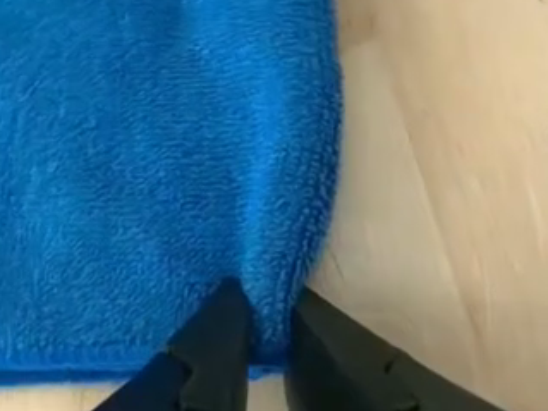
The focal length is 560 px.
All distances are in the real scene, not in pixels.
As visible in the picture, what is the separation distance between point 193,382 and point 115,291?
0.139 ft

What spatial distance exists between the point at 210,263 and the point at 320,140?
31mm

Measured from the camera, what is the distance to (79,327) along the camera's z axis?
0.101 m

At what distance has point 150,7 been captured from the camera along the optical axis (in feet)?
0.388

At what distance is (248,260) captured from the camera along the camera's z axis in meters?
0.102

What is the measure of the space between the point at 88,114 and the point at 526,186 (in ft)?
0.281

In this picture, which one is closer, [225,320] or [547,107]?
[225,320]

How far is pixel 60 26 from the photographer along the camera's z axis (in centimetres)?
11.6

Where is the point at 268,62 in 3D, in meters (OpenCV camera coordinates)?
(-0.001, -0.028, 0.110)

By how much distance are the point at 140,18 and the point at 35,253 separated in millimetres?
55

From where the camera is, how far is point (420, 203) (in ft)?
0.356

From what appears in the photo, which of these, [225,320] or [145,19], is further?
[145,19]

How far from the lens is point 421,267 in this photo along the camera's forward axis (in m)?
0.106

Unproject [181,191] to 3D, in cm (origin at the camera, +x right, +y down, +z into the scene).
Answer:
(-1.8, -0.3, 10.7)

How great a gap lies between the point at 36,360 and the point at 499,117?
99 mm

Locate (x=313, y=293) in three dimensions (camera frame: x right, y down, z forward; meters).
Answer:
(0.007, 0.016, 0.100)

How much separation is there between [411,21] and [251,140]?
4.1 centimetres

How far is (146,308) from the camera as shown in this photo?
0.102 m

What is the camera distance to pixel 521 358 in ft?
0.331

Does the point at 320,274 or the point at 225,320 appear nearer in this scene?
the point at 225,320

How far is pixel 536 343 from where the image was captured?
10.1 centimetres
